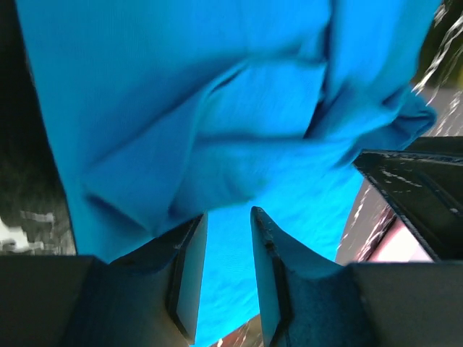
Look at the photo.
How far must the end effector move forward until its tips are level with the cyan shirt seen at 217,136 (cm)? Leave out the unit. 1.0
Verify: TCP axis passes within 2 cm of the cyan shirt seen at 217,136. no
